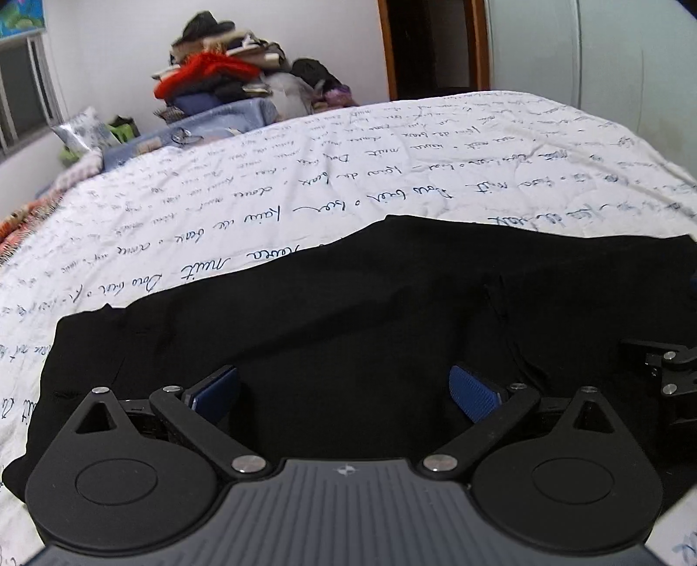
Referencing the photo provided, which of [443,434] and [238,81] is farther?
[238,81]

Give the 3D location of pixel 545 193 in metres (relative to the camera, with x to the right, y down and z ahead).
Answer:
(0.196, -0.098, 0.275)

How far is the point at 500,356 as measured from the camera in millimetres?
144

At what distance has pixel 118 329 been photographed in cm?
18.4

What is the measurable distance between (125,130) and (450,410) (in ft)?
10.245

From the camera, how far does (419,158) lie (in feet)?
1.224

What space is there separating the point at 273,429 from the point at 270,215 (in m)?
0.227

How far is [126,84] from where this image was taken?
78.22 inches

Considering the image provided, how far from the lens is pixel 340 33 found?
2081 millimetres

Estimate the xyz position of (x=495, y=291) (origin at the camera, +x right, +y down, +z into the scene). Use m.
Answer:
(0.084, 0.000, 0.177)

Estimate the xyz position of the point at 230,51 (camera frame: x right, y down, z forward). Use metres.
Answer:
(-0.815, -1.653, 1.708)

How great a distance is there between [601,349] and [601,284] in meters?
0.056

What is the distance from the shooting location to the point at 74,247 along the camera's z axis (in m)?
0.361

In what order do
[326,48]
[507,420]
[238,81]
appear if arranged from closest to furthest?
[507,420] < [238,81] < [326,48]

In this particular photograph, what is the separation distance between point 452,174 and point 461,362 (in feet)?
0.842

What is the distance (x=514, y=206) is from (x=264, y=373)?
9.87 inches

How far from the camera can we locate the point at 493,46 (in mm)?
1245

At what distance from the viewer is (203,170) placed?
0.482 meters

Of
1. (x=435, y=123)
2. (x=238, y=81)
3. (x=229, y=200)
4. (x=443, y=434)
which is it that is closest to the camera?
(x=443, y=434)

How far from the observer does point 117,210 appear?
17.07 inches

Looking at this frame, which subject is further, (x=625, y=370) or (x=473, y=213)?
(x=473, y=213)

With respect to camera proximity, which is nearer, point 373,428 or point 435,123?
point 373,428

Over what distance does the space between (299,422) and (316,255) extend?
11.6 cm
